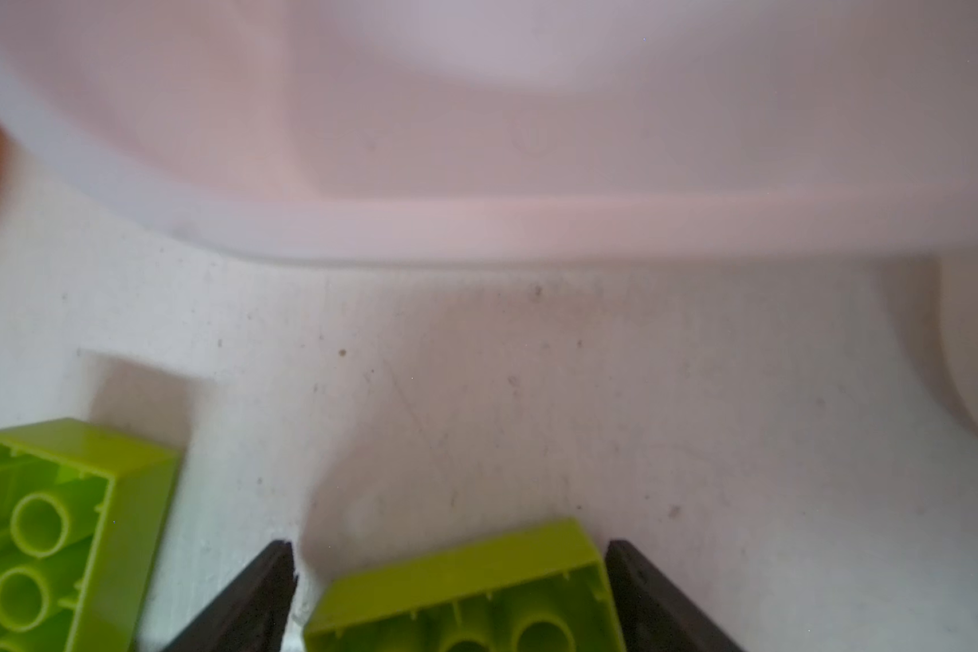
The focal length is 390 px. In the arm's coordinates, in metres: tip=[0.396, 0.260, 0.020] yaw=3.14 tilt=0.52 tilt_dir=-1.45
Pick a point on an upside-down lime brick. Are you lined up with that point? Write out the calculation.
Upside-down lime brick: pixel (470, 620)
Where the gripper would land: (440, 561)
Gap right in the picture: about 0.008 m
Gap up in the picture: about -0.005 m
Picture right, in the arm's axes = (cos(yaw), sin(yaw)) = (cos(3.14), sin(3.14)) = (-1.000, 0.002)
Picture up, in the arm's axes = (-sin(yaw), cos(yaw)) = (-0.002, -1.000)
Move = gap right * picture right + gap up * picture up = 0.008 * (-1.000, 0.002) + (-0.005) * (-0.002, -1.000) = (-0.008, 0.005) m
Goal = tip + move = (0.396, 0.260) + (-0.008, 0.005) = (0.388, 0.265) m
Length of the move = sqrt((-0.008)^2 + 0.005^2) = 0.009 m
Lined up (within 0.02 m)? 0.009 < 0.02, so yes
